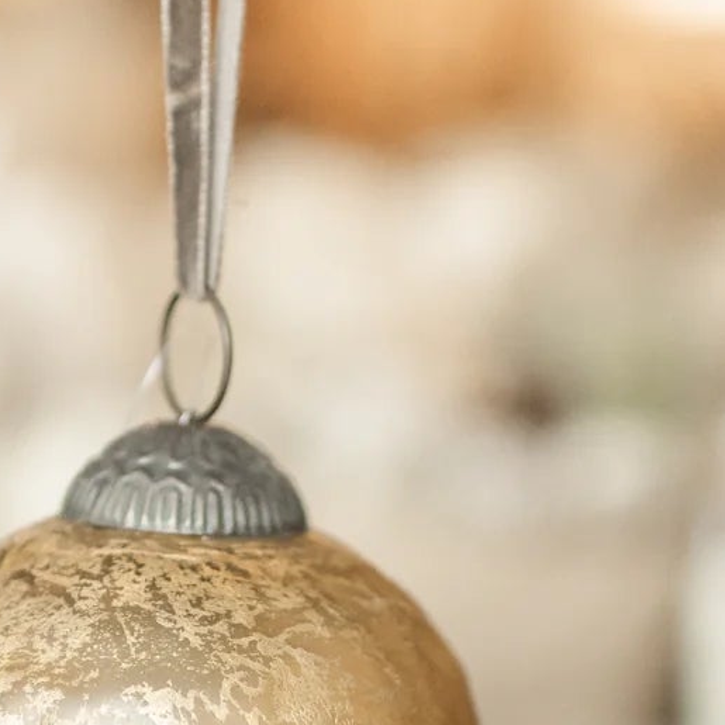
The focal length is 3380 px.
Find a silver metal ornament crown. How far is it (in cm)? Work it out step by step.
Location: (186, 484)
Edge pixels: (79, 476), (299, 494)
Size in pixels = √((299 - 79)² + (494 - 476)²) = 221 px
Real size ≈ 2.8 cm
Distance = focal length × real size / size in pixels = 3380 × 2.8 / 221 = 42.8 cm
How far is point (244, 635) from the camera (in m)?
0.41
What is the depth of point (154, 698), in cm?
40.9
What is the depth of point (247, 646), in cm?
41.3
